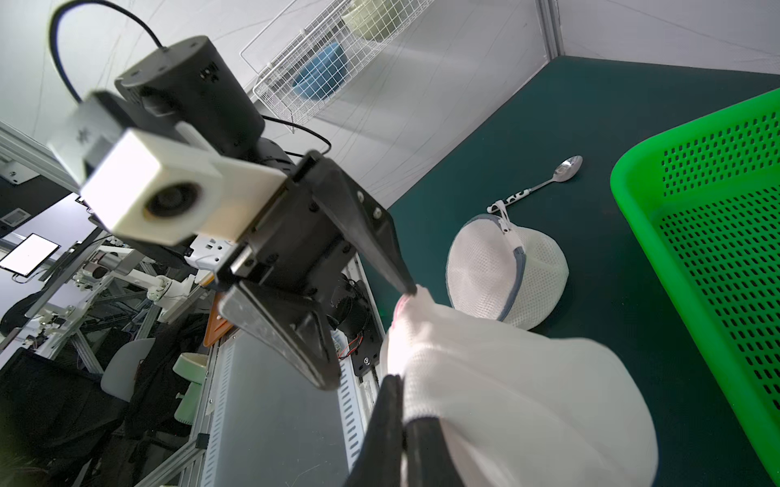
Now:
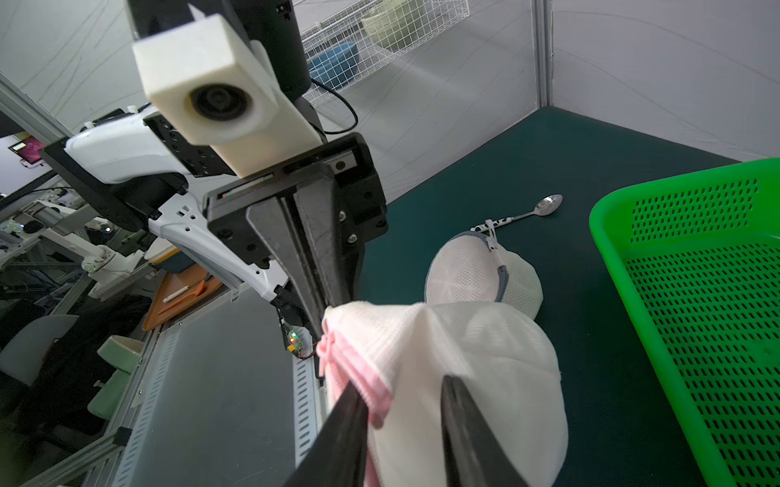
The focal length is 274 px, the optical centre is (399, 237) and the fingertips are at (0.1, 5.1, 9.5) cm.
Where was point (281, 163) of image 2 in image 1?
[258, 215]
